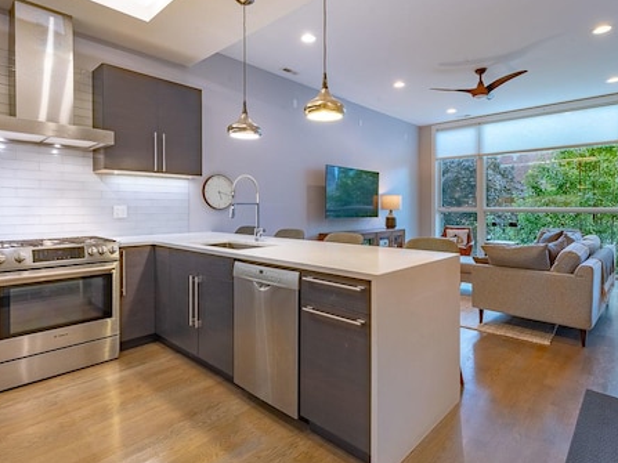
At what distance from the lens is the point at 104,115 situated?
318cm

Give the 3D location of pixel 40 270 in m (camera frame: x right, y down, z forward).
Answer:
(-1.84, 0.26, 2.59)

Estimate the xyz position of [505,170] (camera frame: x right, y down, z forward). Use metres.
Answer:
(3.93, -1.22, 7.07)

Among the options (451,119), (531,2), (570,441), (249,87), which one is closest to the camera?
(570,441)

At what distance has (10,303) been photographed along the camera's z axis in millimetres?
2524

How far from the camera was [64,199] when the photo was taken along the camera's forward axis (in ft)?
10.8

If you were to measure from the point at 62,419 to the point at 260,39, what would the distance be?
3750 mm

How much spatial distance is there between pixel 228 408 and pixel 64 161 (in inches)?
102

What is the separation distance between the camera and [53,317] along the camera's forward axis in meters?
2.71

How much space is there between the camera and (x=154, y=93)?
11.3 ft

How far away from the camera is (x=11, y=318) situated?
99.7 inches

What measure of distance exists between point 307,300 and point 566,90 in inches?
240

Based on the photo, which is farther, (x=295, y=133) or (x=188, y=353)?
(x=295, y=133)

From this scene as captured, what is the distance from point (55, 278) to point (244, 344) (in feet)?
4.85

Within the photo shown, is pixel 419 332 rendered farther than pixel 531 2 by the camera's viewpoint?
No

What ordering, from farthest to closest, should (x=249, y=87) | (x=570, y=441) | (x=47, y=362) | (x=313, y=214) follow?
1. (x=313, y=214)
2. (x=249, y=87)
3. (x=47, y=362)
4. (x=570, y=441)

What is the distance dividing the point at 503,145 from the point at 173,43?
6285mm

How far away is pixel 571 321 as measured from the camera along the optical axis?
3.07m

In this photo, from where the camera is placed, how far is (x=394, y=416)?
170cm

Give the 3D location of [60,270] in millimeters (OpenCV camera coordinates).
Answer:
(-1765, 271, 2664)

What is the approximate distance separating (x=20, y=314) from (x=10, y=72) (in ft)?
6.40

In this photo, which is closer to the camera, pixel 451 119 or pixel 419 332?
pixel 419 332

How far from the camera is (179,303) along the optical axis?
2943 mm
